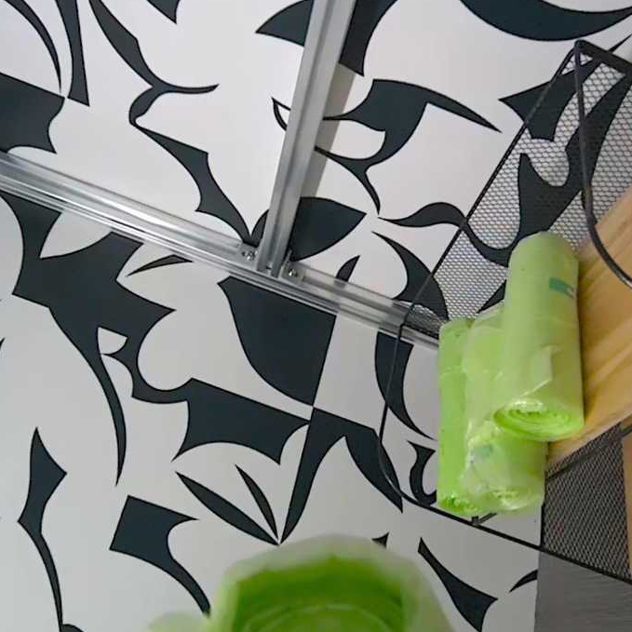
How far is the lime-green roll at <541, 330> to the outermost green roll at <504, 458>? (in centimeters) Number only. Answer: 8.0
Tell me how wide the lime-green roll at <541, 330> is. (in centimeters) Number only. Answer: 4.8
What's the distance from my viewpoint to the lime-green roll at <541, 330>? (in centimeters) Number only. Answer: 40.2
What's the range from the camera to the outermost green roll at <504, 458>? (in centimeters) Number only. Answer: 40.3
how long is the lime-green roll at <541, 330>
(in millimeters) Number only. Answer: 137
